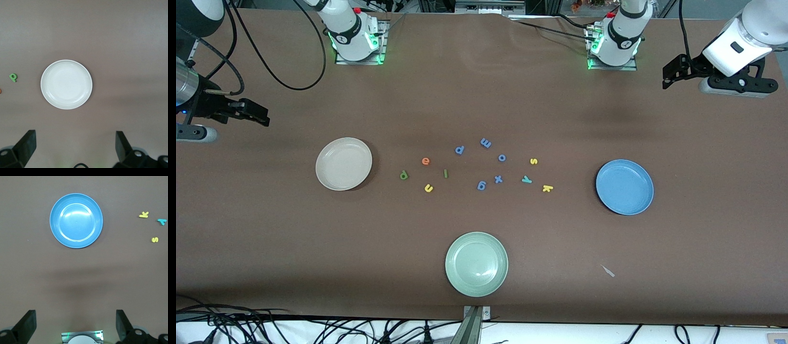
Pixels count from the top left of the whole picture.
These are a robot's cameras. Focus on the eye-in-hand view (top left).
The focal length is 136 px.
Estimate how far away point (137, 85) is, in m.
0.561
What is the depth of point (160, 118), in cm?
60.2
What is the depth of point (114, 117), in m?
0.591
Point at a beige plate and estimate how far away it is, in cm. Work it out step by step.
Location: (66, 84)
Endpoints: (40, 84), (92, 84)
Apparent size = 92 − 40 = 52 px
Real size ≈ 20.0 cm
Depth = focal length × real size ÷ apparent size = 136 × 20.0 ÷ 52 = 52.3 cm
